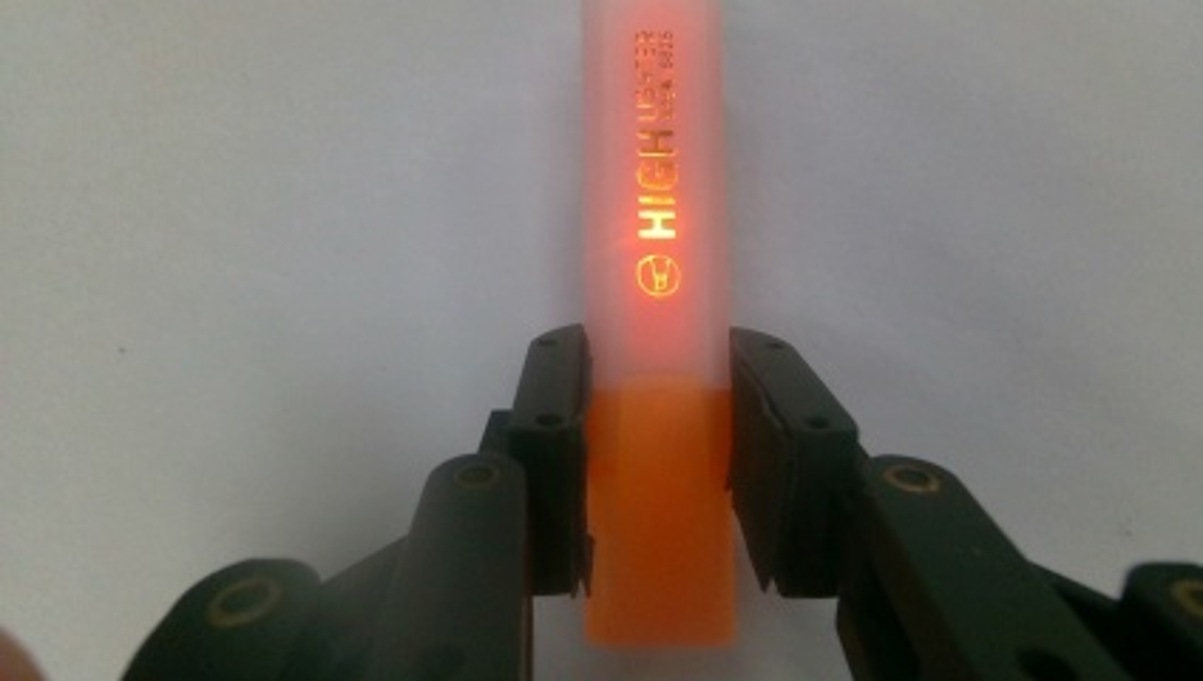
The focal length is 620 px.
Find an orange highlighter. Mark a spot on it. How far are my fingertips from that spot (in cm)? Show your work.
Where the fingertips would meet: pixel (649, 375), depth ≈ 11.2 cm
Orange highlighter: pixel (662, 583), depth ≈ 8.1 cm
Forward = object depth − fingertip depth = 8.1 − 11.2 = -3.1 cm
Right of the fingertips ≈ -0.1 cm
Down from the fingertips ≈ 2.6 cm
Distance = √(forward² + right² + down²) = √((-3.1)² + (-0.1)² + 2.6²) = 4.0 cm
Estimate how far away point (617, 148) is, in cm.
8.6
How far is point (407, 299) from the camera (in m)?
0.127
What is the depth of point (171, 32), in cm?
14.1
